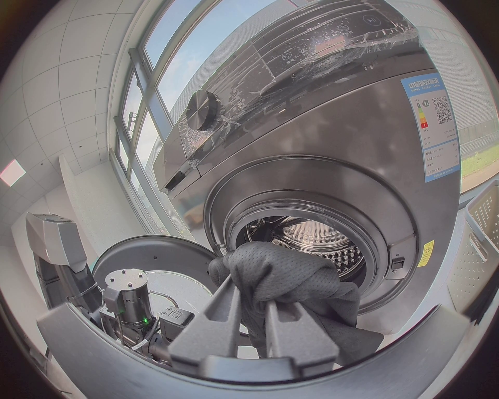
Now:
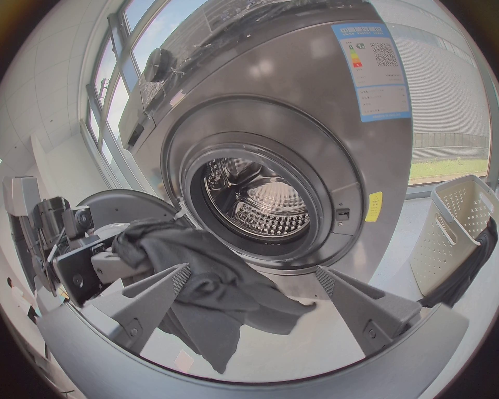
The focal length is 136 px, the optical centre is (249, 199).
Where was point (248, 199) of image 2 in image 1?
[284, 237]
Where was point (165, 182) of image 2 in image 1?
[207, 229]
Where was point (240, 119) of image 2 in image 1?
[304, 178]
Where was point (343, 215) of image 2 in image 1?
[398, 263]
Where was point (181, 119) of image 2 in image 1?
[232, 173]
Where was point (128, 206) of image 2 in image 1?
[167, 253]
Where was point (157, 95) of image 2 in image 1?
[204, 145]
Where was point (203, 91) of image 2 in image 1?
[262, 146]
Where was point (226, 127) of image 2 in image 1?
[287, 185]
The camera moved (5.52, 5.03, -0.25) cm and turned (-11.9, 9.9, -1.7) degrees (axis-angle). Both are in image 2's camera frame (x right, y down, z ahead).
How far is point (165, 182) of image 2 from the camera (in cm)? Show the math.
Match in image 1: (207, 229)
Lens distortion: too large to triangulate
Depth ≈ 33.4 cm
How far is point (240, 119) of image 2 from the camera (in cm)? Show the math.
Match in image 1: (304, 178)
Lens distortion: too large to triangulate
Depth ≈ 16.9 cm
